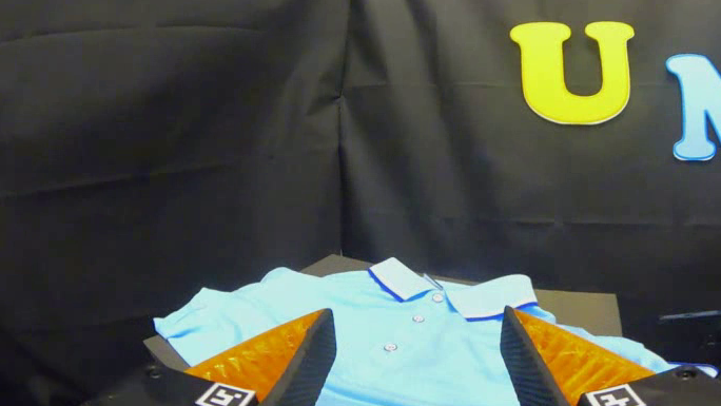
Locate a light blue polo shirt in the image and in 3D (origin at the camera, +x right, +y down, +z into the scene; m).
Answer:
(420, 386), at (0.031, 0.135, 0.190)

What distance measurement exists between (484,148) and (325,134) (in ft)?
1.391

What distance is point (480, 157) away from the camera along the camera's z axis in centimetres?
83.9

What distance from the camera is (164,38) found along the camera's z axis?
575 mm

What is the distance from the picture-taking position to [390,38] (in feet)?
2.823

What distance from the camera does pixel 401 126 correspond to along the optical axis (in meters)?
0.890

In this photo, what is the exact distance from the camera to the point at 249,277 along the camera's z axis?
0.817 metres

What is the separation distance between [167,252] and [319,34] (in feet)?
2.435

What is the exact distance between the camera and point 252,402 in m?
0.076

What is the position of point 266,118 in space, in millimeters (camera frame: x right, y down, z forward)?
(-236, -227, 797)

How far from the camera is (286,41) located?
788 mm

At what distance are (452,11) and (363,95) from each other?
0.377 m

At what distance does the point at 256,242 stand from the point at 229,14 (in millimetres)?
630

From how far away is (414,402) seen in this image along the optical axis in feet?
0.571

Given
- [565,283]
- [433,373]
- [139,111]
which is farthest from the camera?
[565,283]

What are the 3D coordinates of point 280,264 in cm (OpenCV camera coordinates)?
(-21.1, 18.1, 87.2)

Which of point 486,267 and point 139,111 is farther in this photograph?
point 486,267

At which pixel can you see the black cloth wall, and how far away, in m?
[168, 102], 0.627 m

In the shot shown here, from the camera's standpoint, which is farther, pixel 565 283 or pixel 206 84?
pixel 565 283
